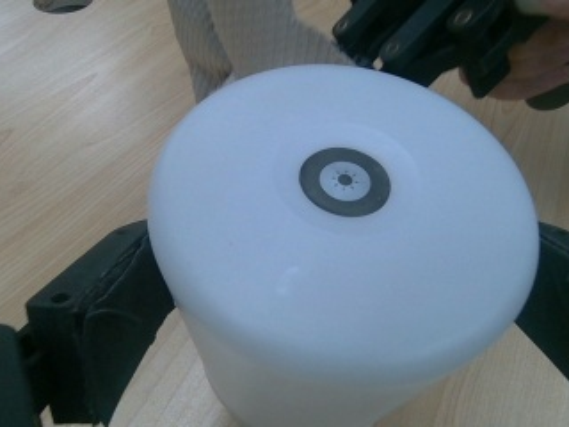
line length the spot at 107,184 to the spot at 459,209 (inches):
8
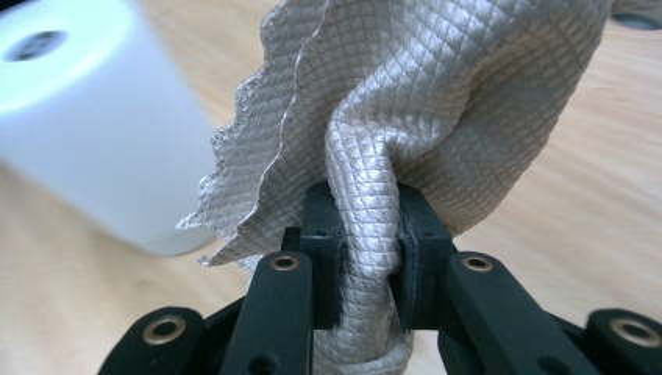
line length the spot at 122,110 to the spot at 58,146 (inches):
1
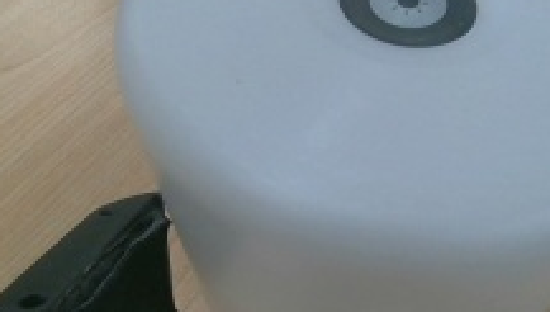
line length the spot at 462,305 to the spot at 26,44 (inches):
9
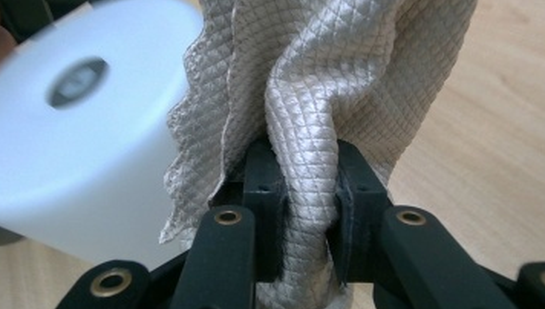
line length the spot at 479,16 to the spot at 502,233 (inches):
6
